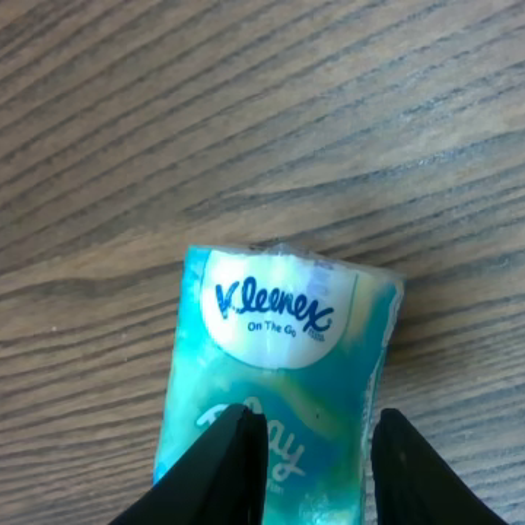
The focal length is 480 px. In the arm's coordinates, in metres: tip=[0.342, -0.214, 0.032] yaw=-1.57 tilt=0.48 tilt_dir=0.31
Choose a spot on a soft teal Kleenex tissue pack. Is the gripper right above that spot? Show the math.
Soft teal Kleenex tissue pack: at (286, 318)
Spot straight below the gripper: (314, 420)
Offset right in the image ~ -0.007 m
Offset up in the image ~ 0.022 m
Image right, in the arm's axes = (cos(yaw), sin(yaw)) = (cos(-1.57), sin(-1.57)) = (0.001, -1.000)
Image up, in the arm's axes = (-sin(yaw), cos(yaw)) = (1.000, 0.001)
Move = offset right * image right + offset up * image up = -0.007 * (0.001, -1.000) + 0.022 * (1.000, 0.001) = (0.022, 0.007) m
Target = tip + move = (0.342, -0.214) + (0.022, 0.007) = (0.364, -0.207) m
Length of the move = sqrt(0.022**2 + 0.007**2) = 0.023 m
Lined up (within 0.02 m)? 0.023 >= 0.02, so no
